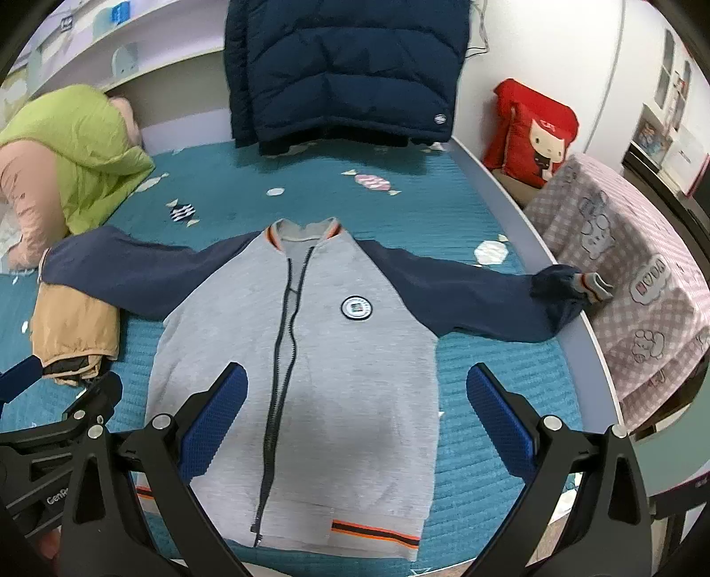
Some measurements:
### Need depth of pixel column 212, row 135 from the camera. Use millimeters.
845 mm

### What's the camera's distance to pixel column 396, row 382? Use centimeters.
36.4 cm

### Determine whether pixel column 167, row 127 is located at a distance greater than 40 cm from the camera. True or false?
True

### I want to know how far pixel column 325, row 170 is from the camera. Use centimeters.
73.1 cm

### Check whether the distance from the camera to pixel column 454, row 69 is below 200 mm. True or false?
False

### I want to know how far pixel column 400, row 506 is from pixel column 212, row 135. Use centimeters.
122.4 cm

